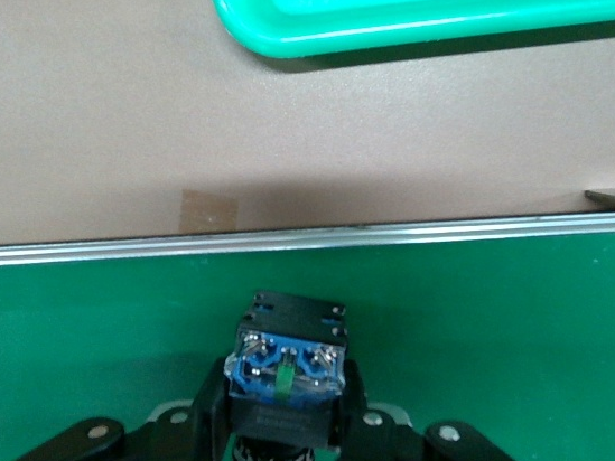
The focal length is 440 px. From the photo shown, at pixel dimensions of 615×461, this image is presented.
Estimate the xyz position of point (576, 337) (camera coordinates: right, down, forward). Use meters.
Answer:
(0.096, 0.038, 0.152)

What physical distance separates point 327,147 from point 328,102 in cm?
2.1

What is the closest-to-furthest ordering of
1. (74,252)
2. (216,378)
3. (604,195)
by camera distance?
(216,378) < (74,252) < (604,195)

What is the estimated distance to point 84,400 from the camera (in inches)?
6.82

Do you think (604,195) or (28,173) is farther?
(28,173)

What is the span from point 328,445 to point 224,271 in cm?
6.7

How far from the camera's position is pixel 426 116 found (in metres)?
0.205

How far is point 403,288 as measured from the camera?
0.500ft

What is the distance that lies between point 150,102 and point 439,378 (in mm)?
181

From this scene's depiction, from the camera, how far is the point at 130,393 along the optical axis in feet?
0.560

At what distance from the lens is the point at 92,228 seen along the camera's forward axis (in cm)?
23.1

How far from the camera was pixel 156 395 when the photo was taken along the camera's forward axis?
0.558 feet

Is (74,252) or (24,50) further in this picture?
(24,50)

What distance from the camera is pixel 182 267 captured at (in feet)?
0.516

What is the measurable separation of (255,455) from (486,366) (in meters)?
0.087

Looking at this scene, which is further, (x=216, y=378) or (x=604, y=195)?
(x=604, y=195)

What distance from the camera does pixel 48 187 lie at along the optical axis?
0.748 ft

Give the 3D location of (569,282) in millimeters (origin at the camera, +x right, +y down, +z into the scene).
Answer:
(91, 18, 148)

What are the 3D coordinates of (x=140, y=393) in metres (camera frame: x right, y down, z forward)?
(-0.065, 0.064, 0.170)

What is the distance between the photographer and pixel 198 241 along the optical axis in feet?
0.549

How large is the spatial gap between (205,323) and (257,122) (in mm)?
102

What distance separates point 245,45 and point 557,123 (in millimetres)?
148

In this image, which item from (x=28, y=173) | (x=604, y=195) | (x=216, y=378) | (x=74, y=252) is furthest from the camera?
(x=28, y=173)
